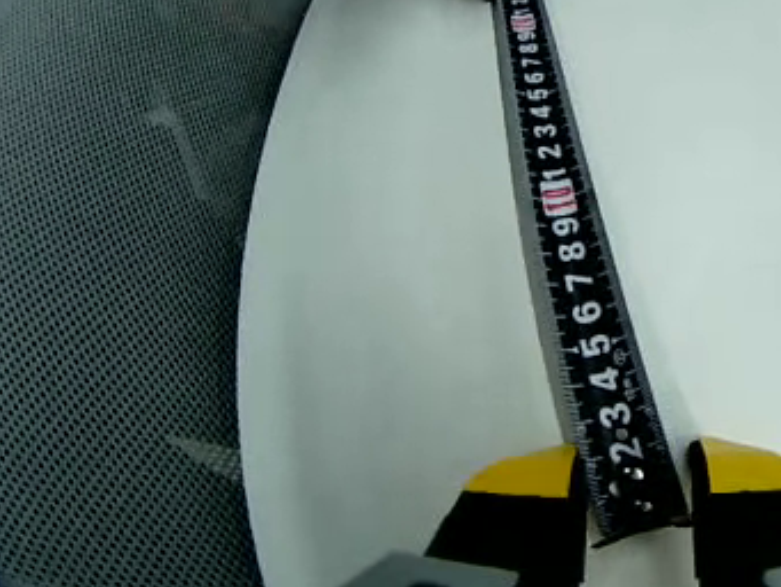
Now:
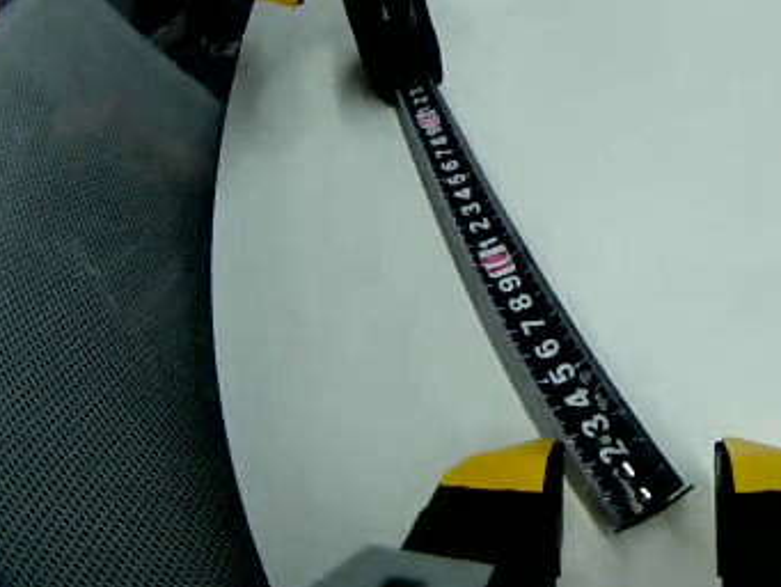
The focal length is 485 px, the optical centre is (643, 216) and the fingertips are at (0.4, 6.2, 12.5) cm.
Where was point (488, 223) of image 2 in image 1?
[560, 152]
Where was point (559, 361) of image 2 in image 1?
[596, 330]
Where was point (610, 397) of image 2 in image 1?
[639, 388]
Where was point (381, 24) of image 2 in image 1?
out of view
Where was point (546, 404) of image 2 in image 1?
[568, 378]
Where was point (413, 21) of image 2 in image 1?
out of view
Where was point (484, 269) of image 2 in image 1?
[541, 204]
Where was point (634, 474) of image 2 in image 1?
[642, 480]
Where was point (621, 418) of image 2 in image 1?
[645, 416]
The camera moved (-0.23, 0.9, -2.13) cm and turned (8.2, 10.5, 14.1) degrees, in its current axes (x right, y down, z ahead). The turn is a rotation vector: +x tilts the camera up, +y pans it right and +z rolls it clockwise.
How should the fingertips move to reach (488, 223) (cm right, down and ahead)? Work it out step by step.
Match in image 1: (560, 152)
Lens distortion: too large to triangulate
Estimated depth: about 18.3 cm
Right of the camera: about -6.1 cm
Down from the camera: about 0.3 cm
From the fingertips = (right, down, depth) - fingertips = (-6.1, 0.3, 18.3) - (0.4, 6.2, 12.5) = (-6.5, -5.9, 5.8) cm
Is that point where the fingertips would close? no
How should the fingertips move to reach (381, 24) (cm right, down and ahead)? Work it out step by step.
Match in image 1: out of view, so can't triangulate
Estimated depth: about 21.7 cm
Right of the camera: about -14.0 cm
Down from the camera: about -10.3 cm
From the fingertips = (right, down, depth) - fingertips = (-14.0, -10.3, 21.7) - (0.4, 6.2, 12.5) = (-14.4, -16.5, 9.2) cm
Is that point where the fingertips would close? no
